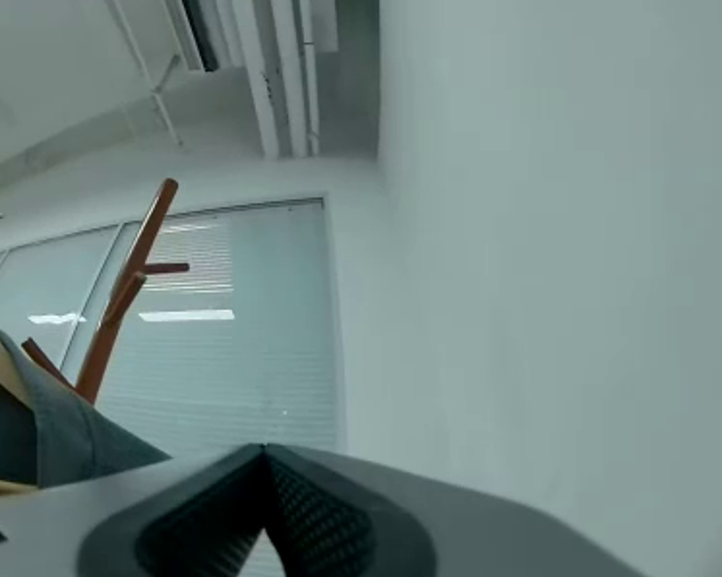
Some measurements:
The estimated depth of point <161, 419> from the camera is 633 millimeters.
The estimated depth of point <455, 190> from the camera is 673 millimeters.
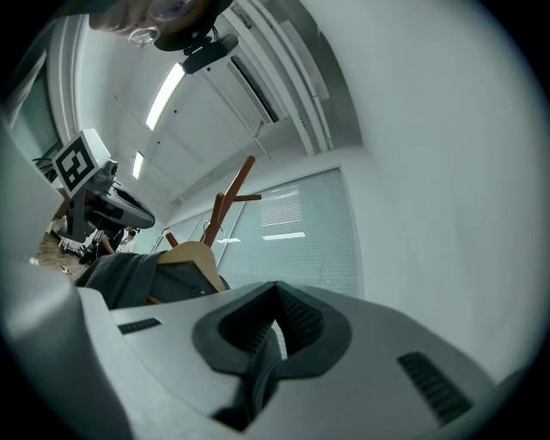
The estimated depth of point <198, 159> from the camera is 2302 millimeters.
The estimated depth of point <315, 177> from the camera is 1075 millimeters.
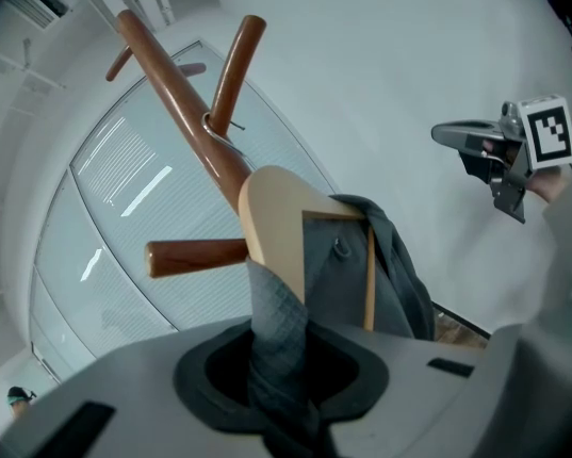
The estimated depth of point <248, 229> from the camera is 92 millimeters.
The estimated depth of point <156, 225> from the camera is 581 millimeters.
